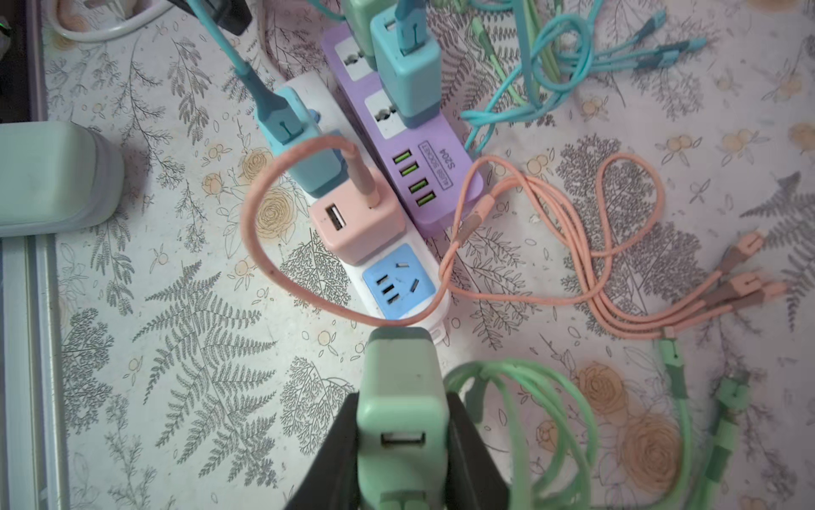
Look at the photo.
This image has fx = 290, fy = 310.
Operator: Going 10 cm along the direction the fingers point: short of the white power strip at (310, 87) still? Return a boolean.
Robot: True
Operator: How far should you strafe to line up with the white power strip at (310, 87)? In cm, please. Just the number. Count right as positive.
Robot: -6.4
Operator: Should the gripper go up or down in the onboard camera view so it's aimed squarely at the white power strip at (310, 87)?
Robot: up
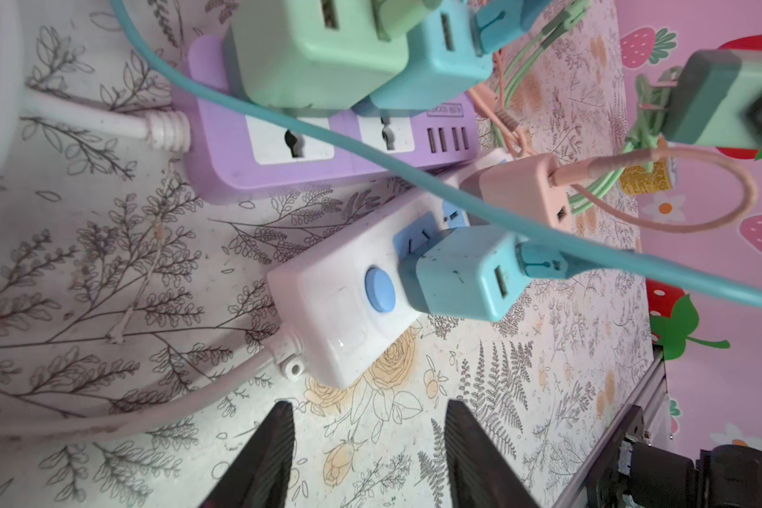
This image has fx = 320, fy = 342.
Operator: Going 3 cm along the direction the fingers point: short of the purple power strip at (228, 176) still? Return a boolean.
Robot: True
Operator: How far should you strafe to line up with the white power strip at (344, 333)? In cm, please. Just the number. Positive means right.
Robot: -0.9
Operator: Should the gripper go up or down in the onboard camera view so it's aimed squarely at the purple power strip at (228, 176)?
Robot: up
